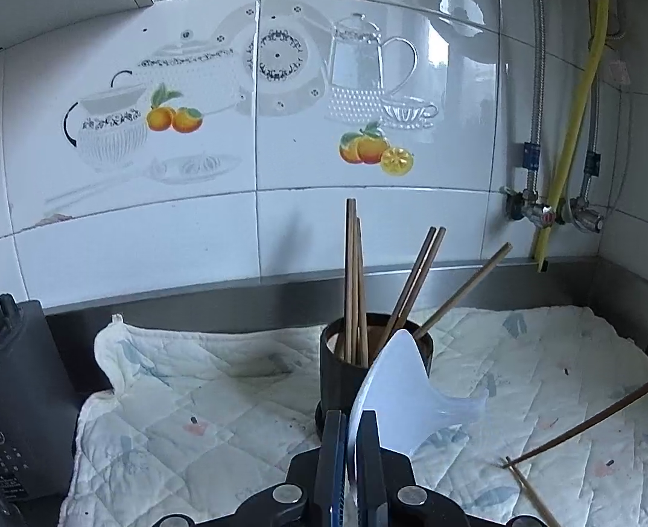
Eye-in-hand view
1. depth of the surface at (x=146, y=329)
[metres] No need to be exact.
Somewhere near 0.40 metres.
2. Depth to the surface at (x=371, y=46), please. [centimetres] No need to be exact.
I'd estimate 39 centimetres.
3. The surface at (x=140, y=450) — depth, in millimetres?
The depth is 312 millimetres.
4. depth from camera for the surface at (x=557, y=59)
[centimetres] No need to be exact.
The surface at (x=557, y=59) sits about 45 centimetres away.
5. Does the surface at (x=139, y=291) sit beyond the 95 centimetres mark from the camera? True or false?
False.
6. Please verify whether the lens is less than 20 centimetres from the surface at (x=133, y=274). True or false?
False.
